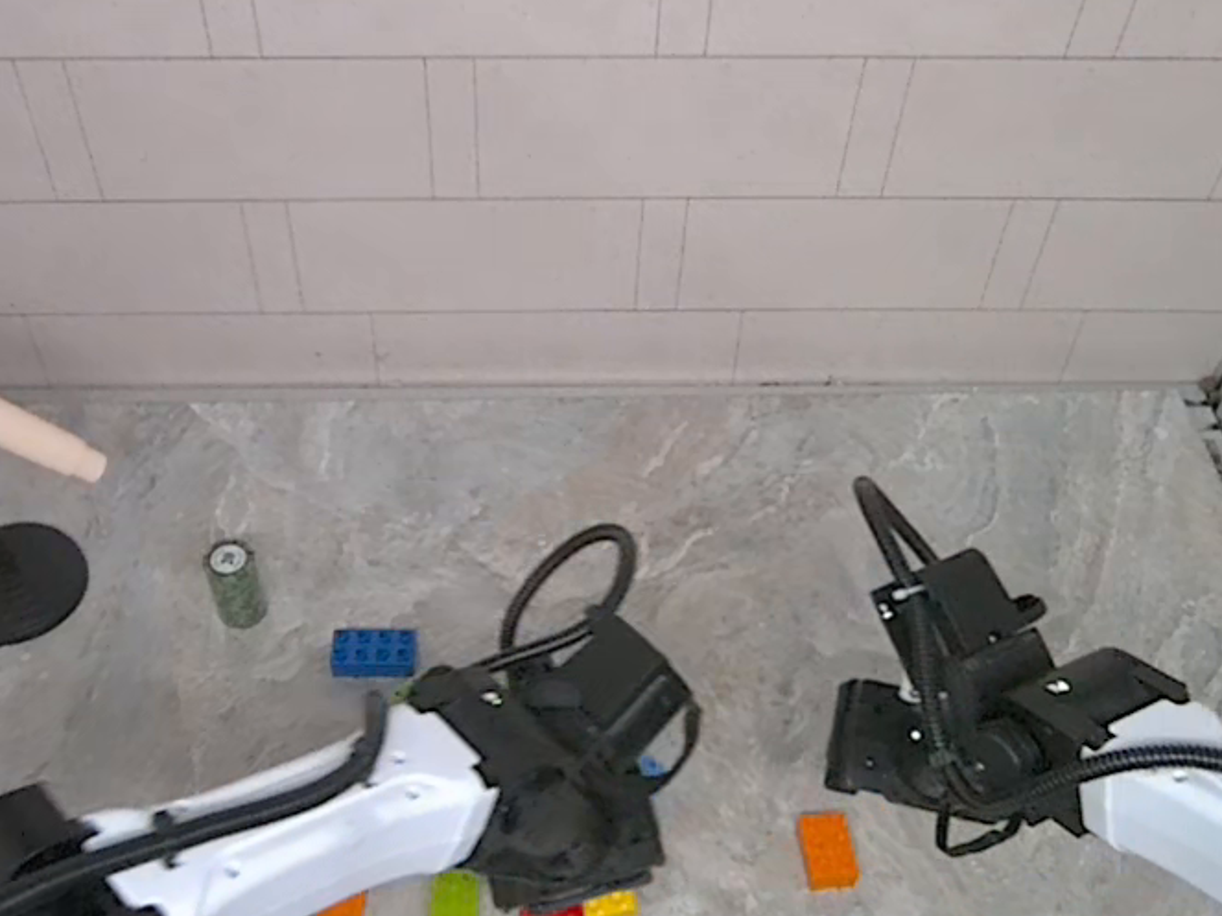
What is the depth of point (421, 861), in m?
0.577
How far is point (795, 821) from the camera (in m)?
0.957
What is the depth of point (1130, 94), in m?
1.021
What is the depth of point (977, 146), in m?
1.065
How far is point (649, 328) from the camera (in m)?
1.197
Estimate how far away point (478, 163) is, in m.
1.074
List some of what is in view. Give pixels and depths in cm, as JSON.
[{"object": "black microphone stand", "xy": [15, 581], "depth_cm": 105.9}, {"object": "green battery cell", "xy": [235, 583], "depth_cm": 101.4}]
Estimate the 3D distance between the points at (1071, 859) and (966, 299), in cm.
48.9
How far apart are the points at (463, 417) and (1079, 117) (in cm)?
55.0
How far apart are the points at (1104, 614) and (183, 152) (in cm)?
80.9
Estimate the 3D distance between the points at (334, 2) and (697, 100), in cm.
27.6
